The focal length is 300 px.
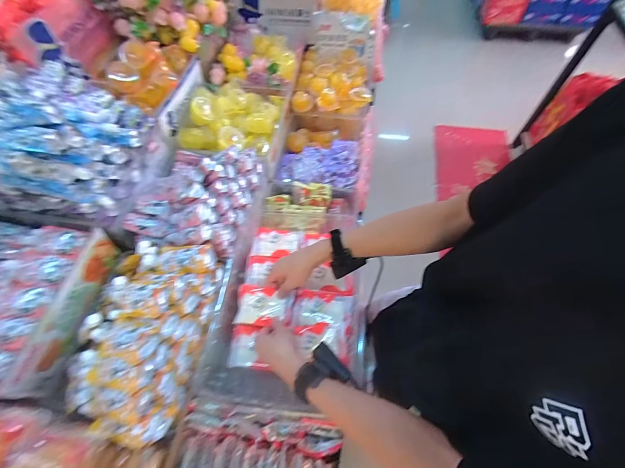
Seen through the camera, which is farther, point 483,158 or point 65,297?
point 483,158

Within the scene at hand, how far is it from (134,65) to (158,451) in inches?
33.18

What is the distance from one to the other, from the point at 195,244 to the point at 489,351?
21.32 inches

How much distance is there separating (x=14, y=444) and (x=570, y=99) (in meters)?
2.244

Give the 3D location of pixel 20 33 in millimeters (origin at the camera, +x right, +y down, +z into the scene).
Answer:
(-624, -430, 646)

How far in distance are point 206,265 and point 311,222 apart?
310mm

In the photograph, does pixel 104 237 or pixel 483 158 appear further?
pixel 483 158

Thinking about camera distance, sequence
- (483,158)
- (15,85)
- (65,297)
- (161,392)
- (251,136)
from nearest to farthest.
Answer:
(161,392)
(65,297)
(15,85)
(251,136)
(483,158)

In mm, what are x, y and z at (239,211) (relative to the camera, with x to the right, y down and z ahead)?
(-166, -51, 685)

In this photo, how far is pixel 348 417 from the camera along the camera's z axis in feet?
1.332

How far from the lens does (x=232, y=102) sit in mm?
860

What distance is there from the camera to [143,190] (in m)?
0.692

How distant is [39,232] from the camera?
0.576 metres

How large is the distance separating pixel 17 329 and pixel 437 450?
63.4 centimetres

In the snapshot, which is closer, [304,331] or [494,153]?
[304,331]

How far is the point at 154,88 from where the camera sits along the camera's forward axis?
768mm

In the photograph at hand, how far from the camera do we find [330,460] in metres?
0.473

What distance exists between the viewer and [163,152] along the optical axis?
0.747 metres

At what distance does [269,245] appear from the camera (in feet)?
2.183

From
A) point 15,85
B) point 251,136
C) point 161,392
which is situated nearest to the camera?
point 161,392

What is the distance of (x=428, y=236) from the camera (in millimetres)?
480

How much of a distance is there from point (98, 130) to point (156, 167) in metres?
0.167

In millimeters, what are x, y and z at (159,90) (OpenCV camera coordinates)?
(-392, -370, 776)
